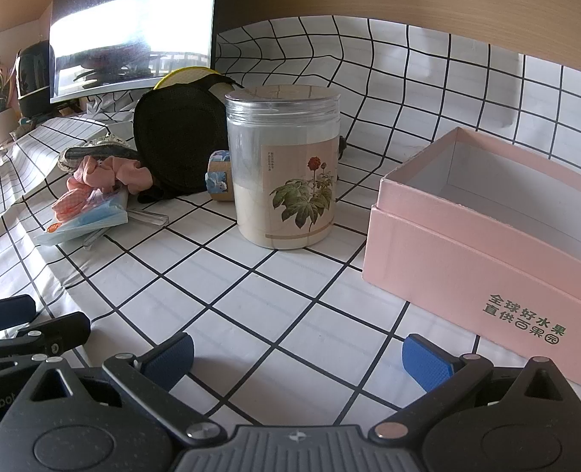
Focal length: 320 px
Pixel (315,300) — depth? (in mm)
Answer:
The camera is 181 mm from pixel (315,300).
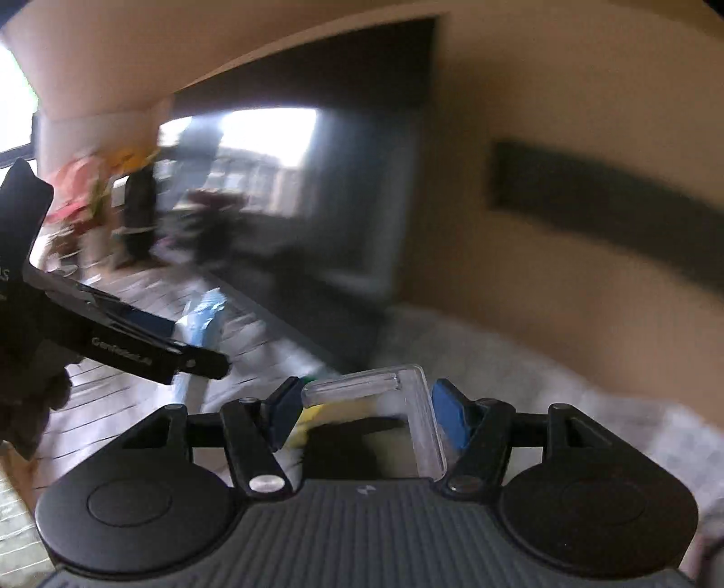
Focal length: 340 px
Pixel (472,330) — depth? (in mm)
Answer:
The camera is 381 mm from pixel (472,330).
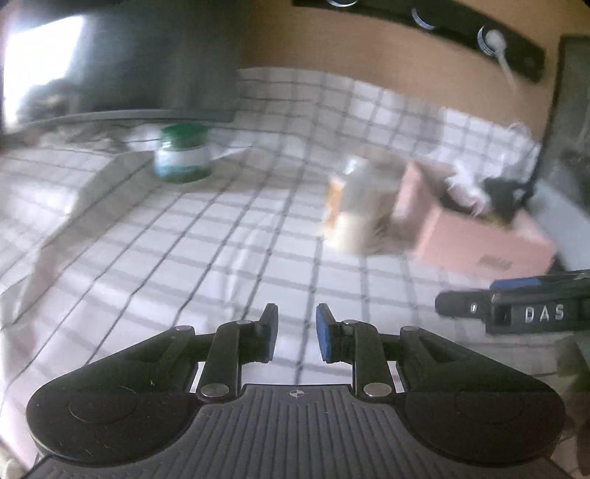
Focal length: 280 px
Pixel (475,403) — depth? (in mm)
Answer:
The camera is 46 mm from pixel (475,403).
